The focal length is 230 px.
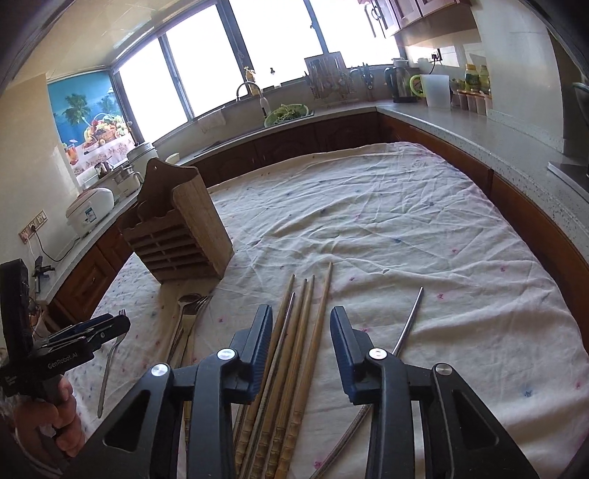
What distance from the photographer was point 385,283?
21.7 cm

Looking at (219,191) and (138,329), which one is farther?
(219,191)

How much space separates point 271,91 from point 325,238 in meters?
1.63

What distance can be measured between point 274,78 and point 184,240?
5.736 ft

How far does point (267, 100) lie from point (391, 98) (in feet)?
2.97

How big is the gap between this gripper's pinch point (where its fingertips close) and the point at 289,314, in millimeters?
99

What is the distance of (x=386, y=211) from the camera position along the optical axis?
0.31m

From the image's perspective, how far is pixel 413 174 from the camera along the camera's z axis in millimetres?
373

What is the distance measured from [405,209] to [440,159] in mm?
229

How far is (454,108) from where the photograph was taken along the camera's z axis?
2.137 feet

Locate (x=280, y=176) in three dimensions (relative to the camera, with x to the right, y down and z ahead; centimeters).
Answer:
(-4.5, -18.1, 51.8)

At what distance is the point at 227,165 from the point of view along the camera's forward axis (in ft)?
4.13

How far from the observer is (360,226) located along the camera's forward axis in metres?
0.30

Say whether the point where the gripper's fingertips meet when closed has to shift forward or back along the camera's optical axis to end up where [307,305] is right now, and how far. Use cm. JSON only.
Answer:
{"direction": "forward", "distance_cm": 9.5}

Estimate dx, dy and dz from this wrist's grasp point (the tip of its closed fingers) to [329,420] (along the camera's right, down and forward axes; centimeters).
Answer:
(2.1, 8.9, 0.5)

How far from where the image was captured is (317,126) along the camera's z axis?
3.574ft

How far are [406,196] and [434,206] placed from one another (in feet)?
0.17

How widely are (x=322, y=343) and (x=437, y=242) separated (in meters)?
0.18

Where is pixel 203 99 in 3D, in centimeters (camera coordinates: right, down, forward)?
(-87.7, -139.8, 158.1)

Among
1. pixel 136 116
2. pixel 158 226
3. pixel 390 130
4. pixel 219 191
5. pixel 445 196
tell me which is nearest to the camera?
pixel 158 226

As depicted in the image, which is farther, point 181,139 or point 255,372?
point 181,139

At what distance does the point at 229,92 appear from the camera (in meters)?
1.55

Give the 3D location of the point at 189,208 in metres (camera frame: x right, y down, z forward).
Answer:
(-0.133, -0.054, 0.248)

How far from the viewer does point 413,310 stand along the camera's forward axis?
18.2cm

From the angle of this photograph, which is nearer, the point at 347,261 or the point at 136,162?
the point at 347,261

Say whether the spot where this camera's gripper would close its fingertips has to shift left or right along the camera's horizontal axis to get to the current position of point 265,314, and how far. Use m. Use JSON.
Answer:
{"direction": "left", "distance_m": 0.018}

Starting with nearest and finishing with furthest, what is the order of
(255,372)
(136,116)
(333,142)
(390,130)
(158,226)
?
1. (255,372)
2. (158,226)
3. (390,130)
4. (333,142)
5. (136,116)
